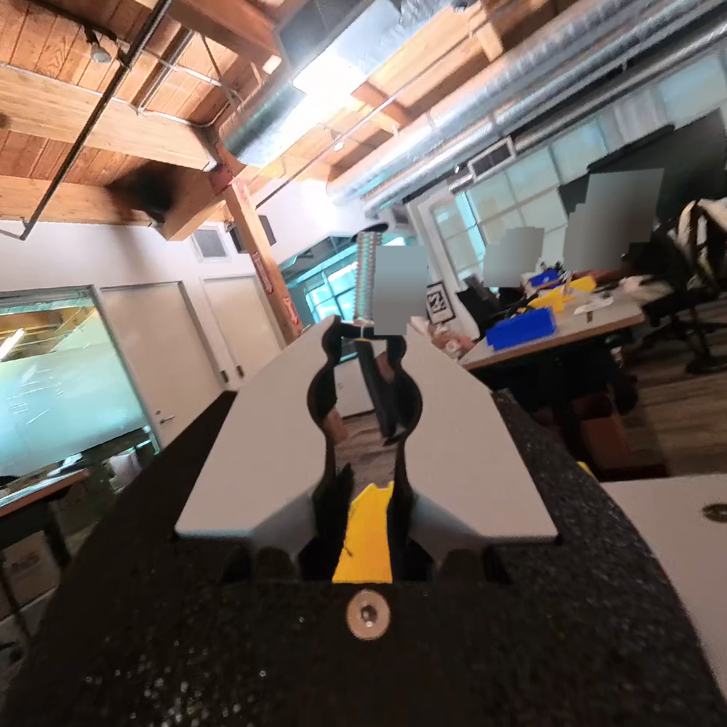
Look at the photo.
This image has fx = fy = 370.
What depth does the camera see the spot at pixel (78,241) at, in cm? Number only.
368
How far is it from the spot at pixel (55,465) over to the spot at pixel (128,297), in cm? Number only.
177
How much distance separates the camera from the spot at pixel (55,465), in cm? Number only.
315
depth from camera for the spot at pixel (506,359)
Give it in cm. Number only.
158
